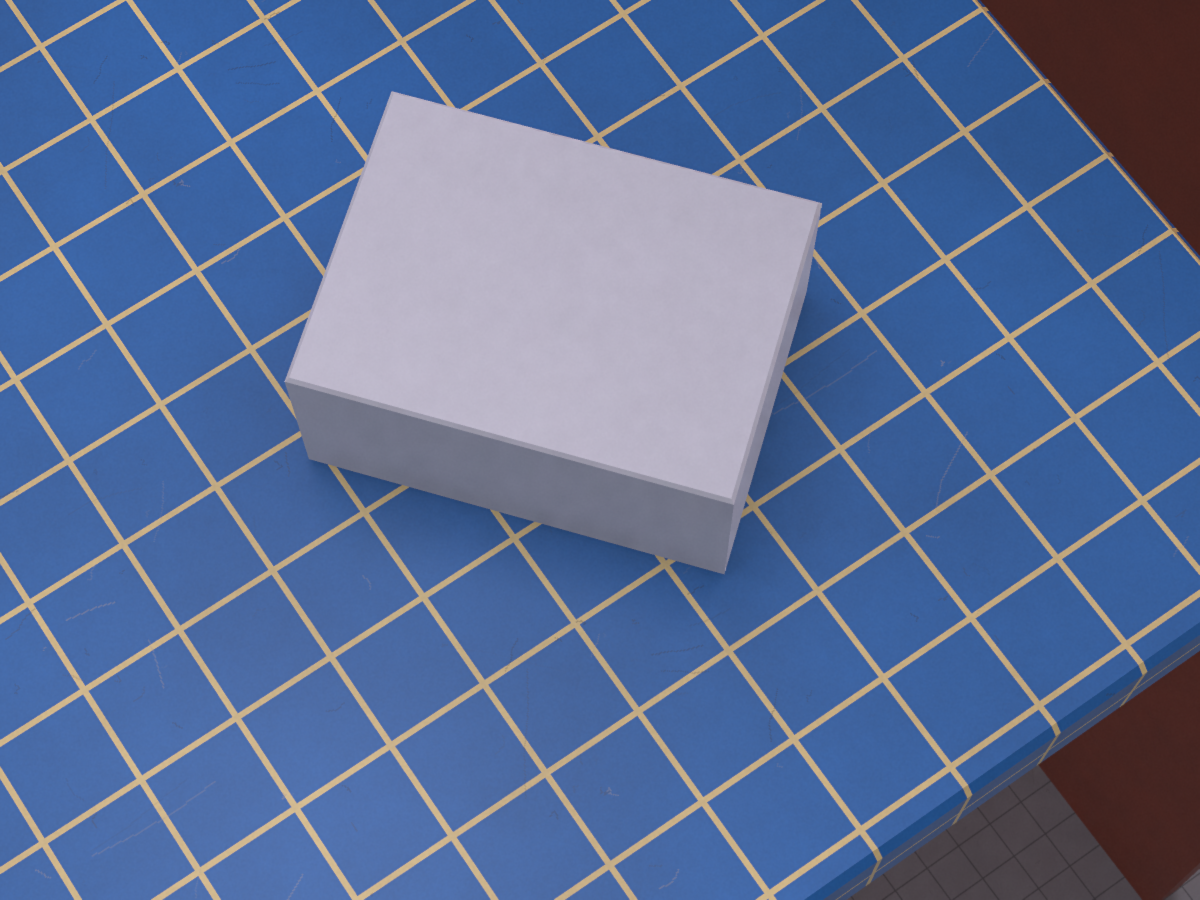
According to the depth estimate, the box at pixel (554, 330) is 51 cm from the camera.
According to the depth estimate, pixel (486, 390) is 50 cm from the camera.
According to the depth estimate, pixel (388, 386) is 50 cm from the camera.
